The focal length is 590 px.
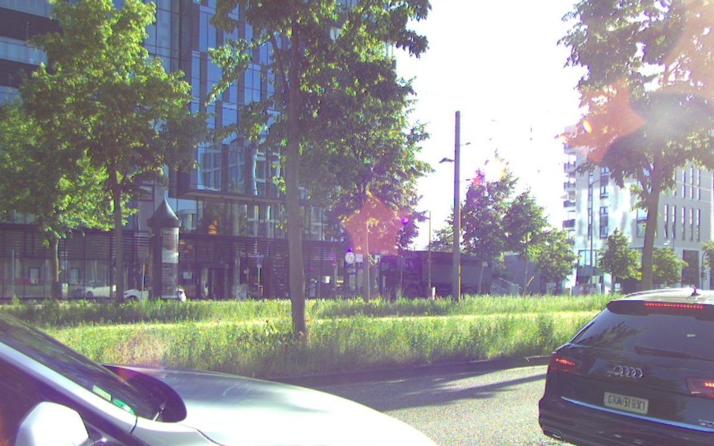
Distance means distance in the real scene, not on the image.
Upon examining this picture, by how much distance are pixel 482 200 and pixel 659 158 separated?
1133 inches

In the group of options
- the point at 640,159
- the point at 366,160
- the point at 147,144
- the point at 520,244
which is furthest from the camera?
the point at 520,244

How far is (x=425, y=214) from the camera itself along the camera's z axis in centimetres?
3921

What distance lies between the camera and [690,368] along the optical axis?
4.13 m

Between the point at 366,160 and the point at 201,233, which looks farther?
the point at 201,233

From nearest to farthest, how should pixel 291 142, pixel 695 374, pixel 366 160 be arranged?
pixel 695 374
pixel 291 142
pixel 366 160

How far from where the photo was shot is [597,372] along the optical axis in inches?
178

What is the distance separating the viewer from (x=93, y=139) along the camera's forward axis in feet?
57.2

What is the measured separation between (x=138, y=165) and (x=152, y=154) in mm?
1969

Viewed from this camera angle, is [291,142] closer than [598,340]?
No

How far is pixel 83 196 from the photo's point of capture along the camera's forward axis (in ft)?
85.4

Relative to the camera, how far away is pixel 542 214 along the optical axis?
29660 mm

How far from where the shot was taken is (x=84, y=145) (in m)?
17.4

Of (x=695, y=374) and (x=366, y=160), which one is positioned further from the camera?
(x=366, y=160)

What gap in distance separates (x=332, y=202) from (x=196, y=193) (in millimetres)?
27502

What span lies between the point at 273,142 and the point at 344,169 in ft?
42.7

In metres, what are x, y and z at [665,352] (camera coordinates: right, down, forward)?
(2.09, 0.86, 4.27)

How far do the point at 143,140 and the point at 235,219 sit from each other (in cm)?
3051

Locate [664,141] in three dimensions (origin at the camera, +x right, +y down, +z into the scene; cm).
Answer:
(779, -196, 1643)

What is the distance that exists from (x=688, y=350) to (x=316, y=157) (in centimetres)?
1801

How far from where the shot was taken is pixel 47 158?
55.1 ft

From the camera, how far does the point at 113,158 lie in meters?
17.0

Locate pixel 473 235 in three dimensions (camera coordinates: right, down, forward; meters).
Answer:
(8.84, 1.02, 47.39)
